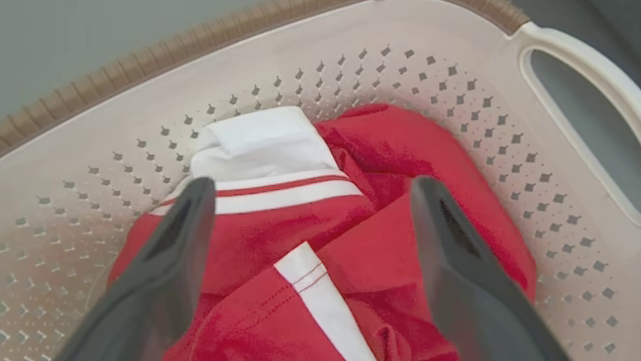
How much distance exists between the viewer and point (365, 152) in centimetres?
28.9

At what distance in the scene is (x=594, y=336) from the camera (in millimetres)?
239

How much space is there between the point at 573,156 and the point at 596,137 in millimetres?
178

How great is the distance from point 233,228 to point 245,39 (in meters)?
0.10

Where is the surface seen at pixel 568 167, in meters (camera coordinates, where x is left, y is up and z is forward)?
(-0.122, 0.007, 0.240)

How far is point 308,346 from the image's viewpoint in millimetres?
220

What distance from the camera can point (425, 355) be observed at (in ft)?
0.86

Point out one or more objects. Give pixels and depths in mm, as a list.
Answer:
- clothing [310,357]: 218 mm
- basket [68,216]: 240 mm

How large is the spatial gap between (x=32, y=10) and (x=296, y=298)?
30.7 cm

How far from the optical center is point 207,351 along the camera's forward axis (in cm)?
21.9

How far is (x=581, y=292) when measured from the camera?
0.827 ft

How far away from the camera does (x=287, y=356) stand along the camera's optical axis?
0.716 ft

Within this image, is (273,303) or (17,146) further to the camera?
(273,303)

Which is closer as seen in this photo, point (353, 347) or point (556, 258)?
point (353, 347)

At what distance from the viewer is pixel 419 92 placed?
0.29 metres

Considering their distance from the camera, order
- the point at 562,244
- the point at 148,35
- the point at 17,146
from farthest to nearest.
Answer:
the point at 148,35 > the point at 562,244 > the point at 17,146

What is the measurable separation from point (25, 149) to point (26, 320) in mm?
91

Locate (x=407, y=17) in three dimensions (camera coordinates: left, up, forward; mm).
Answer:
(-45, 83, 247)
